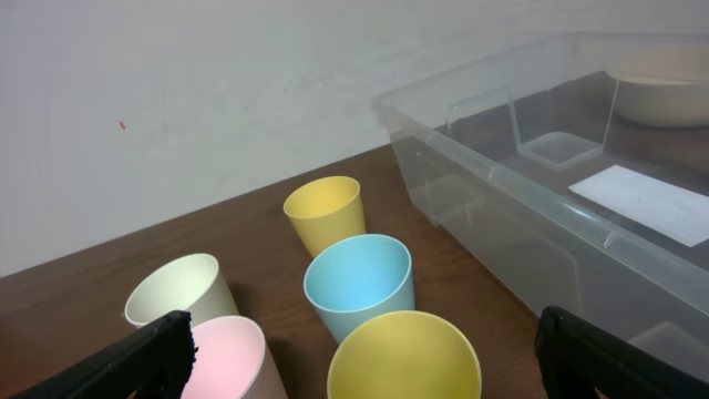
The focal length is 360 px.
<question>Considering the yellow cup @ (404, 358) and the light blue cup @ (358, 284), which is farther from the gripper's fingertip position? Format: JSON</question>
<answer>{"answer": "light blue cup"}</answer>
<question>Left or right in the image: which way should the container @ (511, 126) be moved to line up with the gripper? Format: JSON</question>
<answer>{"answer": "left"}</answer>
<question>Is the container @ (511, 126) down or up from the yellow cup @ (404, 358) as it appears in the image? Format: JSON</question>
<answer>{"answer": "up"}</answer>
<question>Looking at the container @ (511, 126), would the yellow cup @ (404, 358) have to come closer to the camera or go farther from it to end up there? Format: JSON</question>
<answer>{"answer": "farther"}</answer>
